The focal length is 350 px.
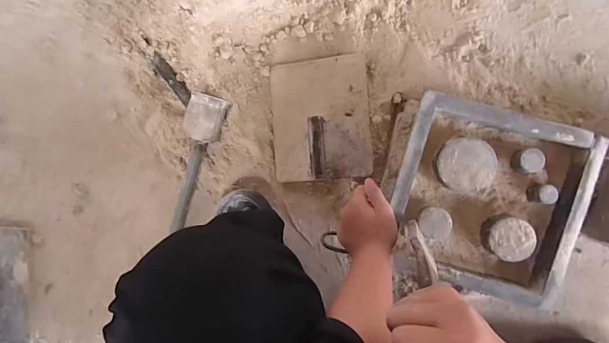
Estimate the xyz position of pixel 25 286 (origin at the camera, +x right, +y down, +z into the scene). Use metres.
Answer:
(-0.534, 0.220, 0.654)

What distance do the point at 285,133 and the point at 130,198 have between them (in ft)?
1.045

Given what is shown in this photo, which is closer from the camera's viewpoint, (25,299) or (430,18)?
(430,18)

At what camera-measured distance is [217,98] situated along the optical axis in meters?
0.568

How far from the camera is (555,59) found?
0.574 m

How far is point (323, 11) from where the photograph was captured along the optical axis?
0.592 m

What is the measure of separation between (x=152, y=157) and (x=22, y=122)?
296mm

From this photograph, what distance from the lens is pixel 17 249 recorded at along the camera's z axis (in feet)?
2.192

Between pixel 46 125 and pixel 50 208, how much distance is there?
0.537 feet

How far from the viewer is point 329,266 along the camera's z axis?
616 millimetres

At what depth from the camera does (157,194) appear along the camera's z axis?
2.116 ft

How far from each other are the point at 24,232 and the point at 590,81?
3.378ft

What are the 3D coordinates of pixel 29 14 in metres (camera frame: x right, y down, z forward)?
(-0.537, -0.307, 0.664)

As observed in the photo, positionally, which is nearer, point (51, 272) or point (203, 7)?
point (203, 7)

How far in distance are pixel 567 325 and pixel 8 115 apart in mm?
1093

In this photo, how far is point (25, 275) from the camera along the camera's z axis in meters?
0.658

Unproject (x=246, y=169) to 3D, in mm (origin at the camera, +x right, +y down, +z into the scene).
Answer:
(-104, -4, 615)

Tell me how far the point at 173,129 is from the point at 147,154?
0.237 feet

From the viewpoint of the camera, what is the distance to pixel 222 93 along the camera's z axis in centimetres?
59.1

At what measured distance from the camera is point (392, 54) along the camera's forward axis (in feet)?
1.906

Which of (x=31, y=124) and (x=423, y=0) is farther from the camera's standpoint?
(x=31, y=124)

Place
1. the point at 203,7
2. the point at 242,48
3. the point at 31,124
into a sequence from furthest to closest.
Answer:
the point at 31,124, the point at 242,48, the point at 203,7

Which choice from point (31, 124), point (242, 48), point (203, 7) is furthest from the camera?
point (31, 124)
